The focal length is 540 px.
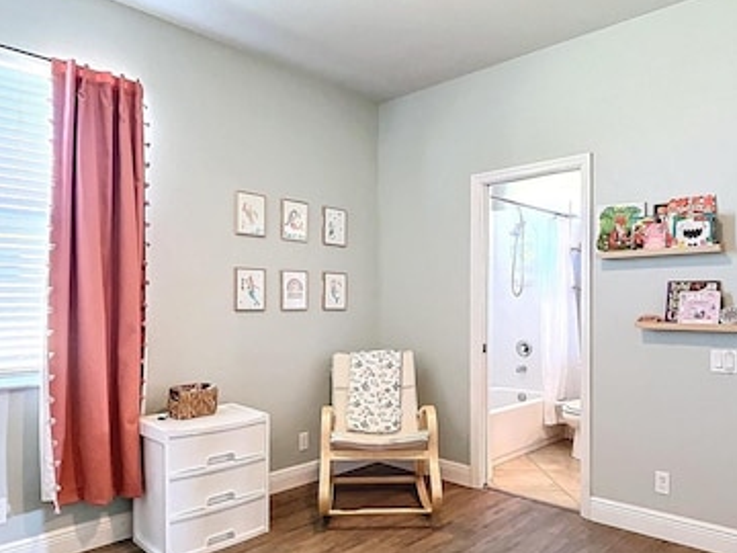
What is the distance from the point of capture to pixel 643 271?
9.39 ft

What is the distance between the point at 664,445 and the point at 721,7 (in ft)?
7.22

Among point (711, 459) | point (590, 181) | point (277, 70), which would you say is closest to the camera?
point (711, 459)

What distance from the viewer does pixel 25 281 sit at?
2600 millimetres

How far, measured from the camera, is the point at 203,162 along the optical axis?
3236mm

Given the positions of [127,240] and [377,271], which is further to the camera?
[377,271]

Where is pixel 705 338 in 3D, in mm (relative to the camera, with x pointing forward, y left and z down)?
(2632, -1678, 317)

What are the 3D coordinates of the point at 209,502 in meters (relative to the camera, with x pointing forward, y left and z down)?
(2.65, 0.77, 1.12)

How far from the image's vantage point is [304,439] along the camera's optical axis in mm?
3666

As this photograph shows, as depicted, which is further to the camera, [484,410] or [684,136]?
[484,410]

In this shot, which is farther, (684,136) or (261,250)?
(261,250)

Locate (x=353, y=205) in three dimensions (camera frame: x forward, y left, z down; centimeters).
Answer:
(407, 11, -51)

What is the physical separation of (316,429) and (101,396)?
153 centimetres

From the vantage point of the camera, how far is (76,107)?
267 cm

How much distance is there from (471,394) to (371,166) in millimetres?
1864

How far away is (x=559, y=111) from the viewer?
3.25 meters

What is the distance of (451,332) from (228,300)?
4.93 feet

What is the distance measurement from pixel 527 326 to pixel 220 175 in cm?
310

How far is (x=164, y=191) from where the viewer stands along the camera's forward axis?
3056mm

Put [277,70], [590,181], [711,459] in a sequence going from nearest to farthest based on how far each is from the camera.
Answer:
1. [711,459]
2. [590,181]
3. [277,70]

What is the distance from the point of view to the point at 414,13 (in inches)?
115

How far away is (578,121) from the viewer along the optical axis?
316 centimetres

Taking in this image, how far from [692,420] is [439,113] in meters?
2.51
